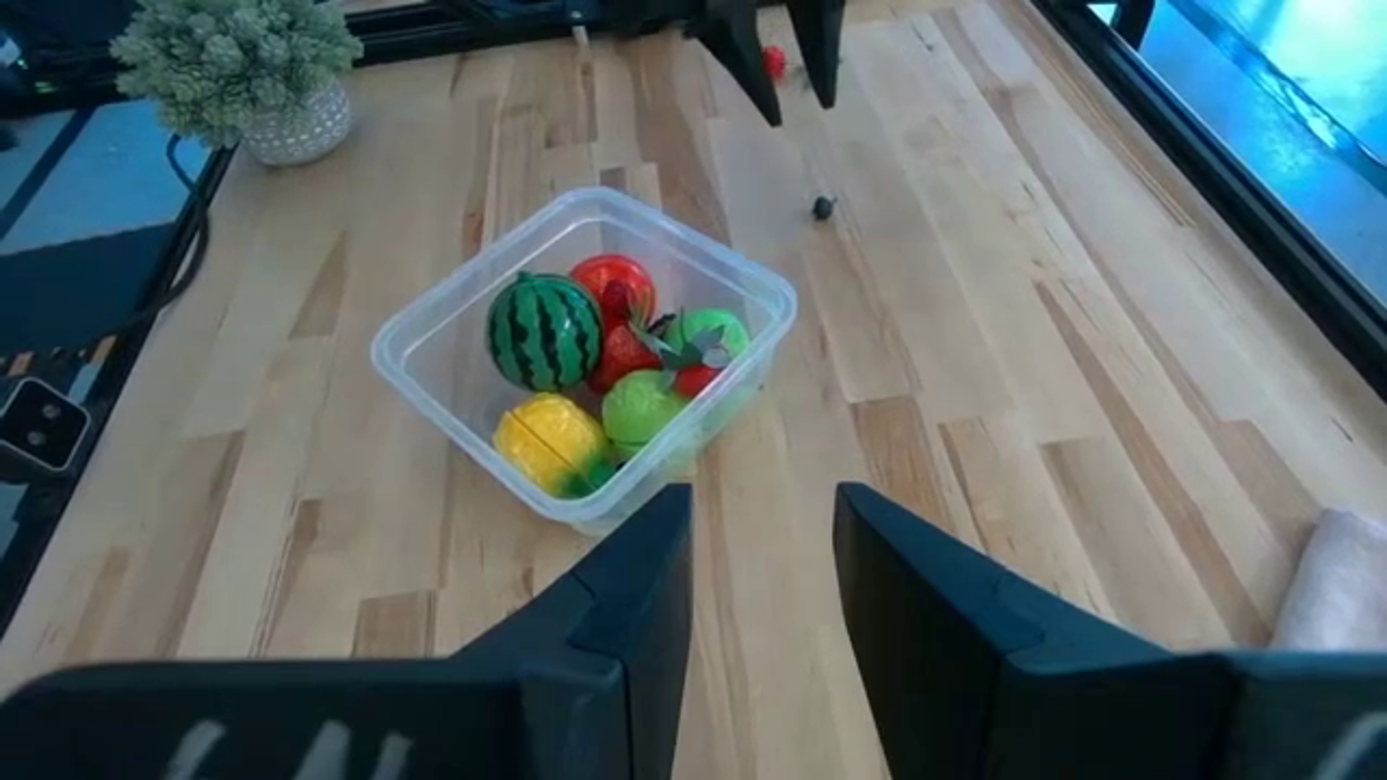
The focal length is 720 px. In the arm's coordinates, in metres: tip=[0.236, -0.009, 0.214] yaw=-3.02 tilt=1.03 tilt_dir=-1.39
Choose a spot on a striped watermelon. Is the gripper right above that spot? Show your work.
Striped watermelon: pixel (542, 332)
Where the gripper would land: below the image
Offset right in the image ≈ -0.114 m
Offset up in the image ≈ 0.198 m
Image right, in the arm's axes = (cos(yaw), sin(yaw)) = (cos(-3.02), sin(-3.02)) = (-0.993, -0.121)
Image up, in the arm's axes = (-sin(yaw), cos(yaw)) = (0.121, -0.993)
Move = offset right · image right + offset up · image up = -0.114 · (-0.993, -0.121) + 0.198 · (0.121, -0.993) = (0.137, -0.183) m
New position = tip + move = (0.236, -0.009) + (0.137, -0.183) = (0.373, -0.192) m
Length of the move = √(0.137² + (-0.183)²) = 0.229 m
Lined up (within 0.02 m)? 0.229 ≥ 0.02, so no
